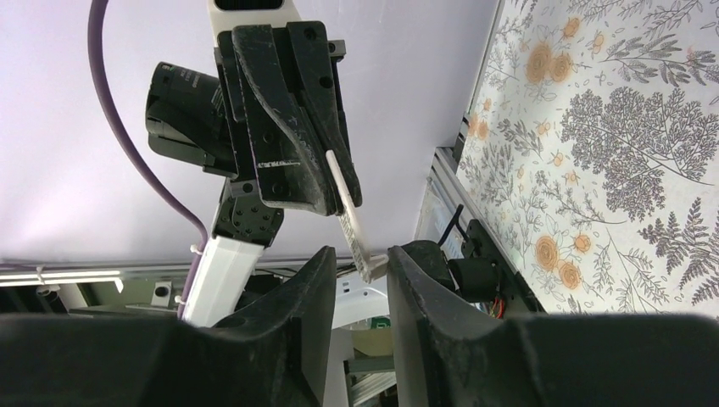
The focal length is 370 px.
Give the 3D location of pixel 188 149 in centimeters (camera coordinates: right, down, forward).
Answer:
(-14.3, -4.8, 30.0)

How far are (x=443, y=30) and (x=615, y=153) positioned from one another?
37.1cm

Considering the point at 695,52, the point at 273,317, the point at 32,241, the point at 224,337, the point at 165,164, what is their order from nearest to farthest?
the point at 224,337 → the point at 273,317 → the point at 695,52 → the point at 165,164 → the point at 32,241

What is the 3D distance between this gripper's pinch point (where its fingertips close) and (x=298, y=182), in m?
0.063

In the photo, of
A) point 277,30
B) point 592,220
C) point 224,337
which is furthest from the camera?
point 592,220

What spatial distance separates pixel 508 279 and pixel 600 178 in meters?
0.185

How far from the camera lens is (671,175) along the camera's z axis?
0.902ft

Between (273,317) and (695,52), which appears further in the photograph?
(695,52)

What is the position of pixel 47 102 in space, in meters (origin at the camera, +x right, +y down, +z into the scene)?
(-0.500, -0.167, 0.574)

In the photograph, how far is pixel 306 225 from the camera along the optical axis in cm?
79.7

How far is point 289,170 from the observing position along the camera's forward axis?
20.7 centimetres

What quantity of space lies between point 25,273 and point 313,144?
0.888 meters

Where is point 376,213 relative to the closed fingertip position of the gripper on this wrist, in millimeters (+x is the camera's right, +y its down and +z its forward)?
(32, -6, 666)

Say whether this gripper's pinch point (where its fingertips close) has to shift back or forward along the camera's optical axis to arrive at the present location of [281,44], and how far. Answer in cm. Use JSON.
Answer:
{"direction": "forward", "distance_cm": 5.8}

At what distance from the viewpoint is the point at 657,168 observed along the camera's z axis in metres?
0.286

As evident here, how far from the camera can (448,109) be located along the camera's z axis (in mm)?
684

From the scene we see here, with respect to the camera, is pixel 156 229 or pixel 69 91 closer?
pixel 69 91

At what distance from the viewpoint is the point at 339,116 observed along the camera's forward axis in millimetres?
231

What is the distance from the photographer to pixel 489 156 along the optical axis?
53.8 centimetres

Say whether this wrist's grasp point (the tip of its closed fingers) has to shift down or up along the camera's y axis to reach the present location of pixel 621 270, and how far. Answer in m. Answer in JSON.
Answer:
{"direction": "down", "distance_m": 0.037}

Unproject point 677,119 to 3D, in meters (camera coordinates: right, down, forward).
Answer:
(0.235, -0.065, 0.271)

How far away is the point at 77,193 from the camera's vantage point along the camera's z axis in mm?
680

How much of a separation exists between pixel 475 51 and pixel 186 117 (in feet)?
1.671

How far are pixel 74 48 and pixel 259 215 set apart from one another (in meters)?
0.460

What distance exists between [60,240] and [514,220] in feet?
2.813

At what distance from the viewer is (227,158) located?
0.999 feet

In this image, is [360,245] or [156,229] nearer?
[360,245]
